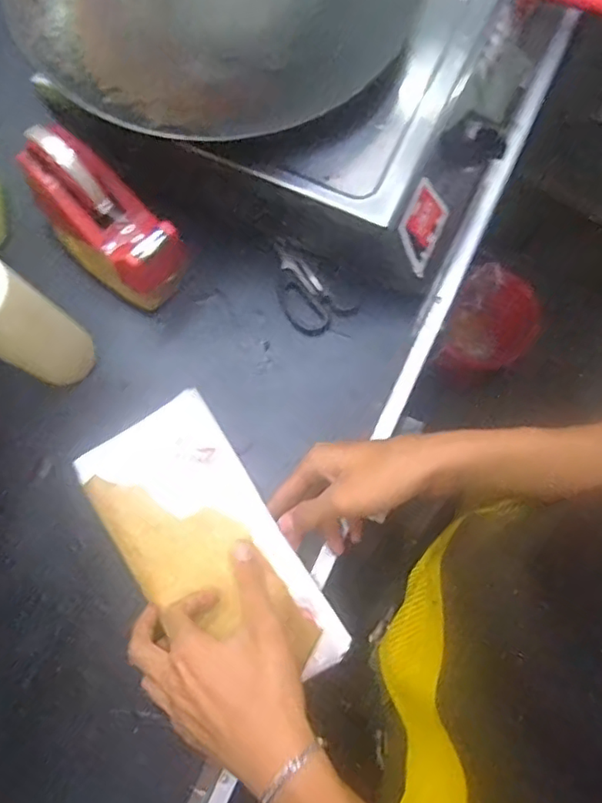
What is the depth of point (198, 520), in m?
0.489
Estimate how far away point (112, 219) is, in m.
0.505
